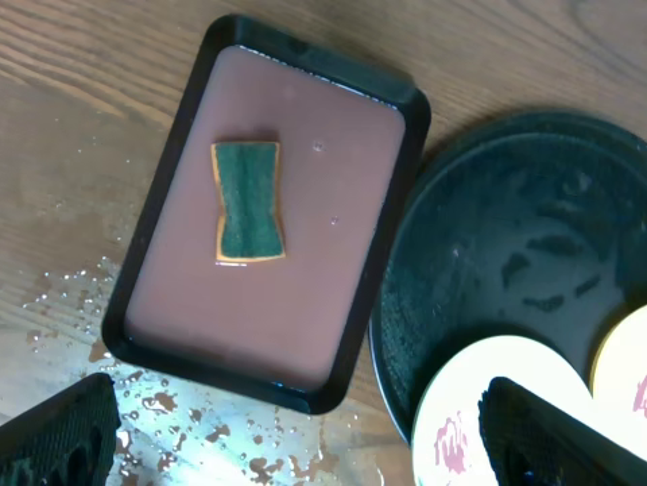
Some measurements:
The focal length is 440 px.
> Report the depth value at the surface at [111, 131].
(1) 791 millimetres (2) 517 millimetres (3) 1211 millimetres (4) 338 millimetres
(4) 338 millimetres
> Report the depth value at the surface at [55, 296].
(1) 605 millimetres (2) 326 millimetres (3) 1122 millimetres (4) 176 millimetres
(2) 326 millimetres
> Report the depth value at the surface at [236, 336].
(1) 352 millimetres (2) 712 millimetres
(1) 352 millimetres
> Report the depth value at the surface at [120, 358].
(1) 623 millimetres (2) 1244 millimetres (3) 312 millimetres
(3) 312 millimetres
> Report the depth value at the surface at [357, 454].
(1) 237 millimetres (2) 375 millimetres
(2) 375 millimetres
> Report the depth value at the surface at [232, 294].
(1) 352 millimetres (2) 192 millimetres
(1) 352 millimetres
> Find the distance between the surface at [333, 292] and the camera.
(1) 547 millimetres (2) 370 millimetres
(2) 370 millimetres
